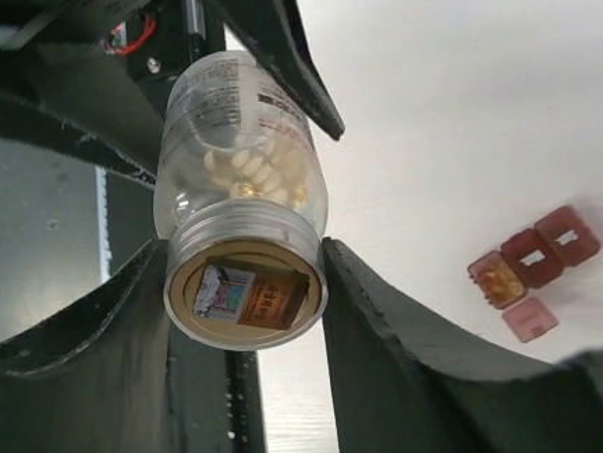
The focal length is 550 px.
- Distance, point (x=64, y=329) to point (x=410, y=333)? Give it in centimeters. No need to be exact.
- 5 centimeters
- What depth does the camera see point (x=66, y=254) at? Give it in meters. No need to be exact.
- 0.55 meters
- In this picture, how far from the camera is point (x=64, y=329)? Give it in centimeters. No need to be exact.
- 8 centimeters
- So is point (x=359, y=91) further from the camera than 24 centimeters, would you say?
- yes
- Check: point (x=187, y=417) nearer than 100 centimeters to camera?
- yes
